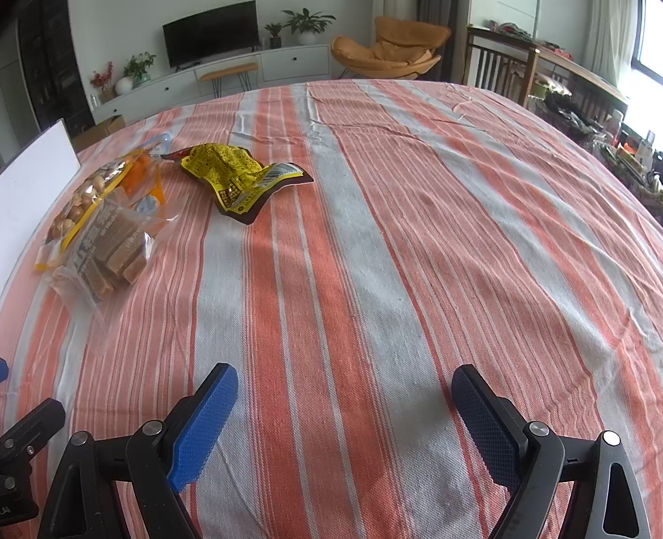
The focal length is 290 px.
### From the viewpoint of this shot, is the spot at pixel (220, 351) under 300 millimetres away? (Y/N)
Y

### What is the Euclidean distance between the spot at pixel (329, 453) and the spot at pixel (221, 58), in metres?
approx. 2.990 metres

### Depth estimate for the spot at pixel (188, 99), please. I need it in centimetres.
approx. 210.6 centimetres

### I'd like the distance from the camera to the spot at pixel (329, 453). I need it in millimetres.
approx. 91 millimetres

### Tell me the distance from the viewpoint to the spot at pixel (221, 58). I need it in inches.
approx. 79.5 inches

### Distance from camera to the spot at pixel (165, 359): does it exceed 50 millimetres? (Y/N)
Y

